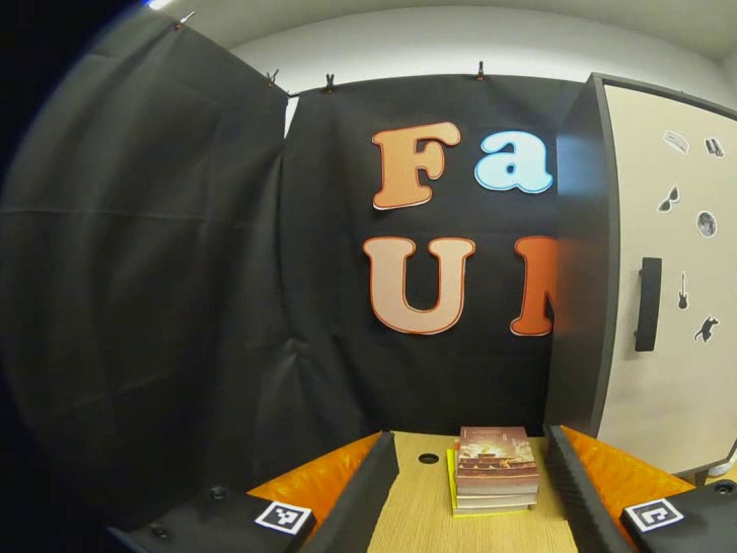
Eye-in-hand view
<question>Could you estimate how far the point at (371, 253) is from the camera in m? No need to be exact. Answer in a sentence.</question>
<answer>The range from the camera to the point at (371, 253) is 1.03 m.</answer>
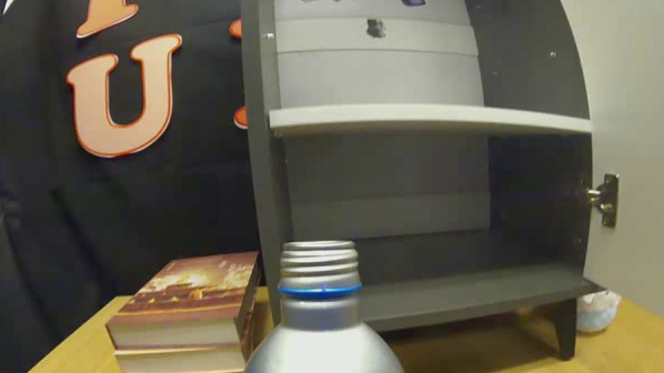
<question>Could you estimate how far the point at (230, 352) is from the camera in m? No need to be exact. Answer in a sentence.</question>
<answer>The range from the camera to the point at (230, 352) is 0.40 m.</answer>
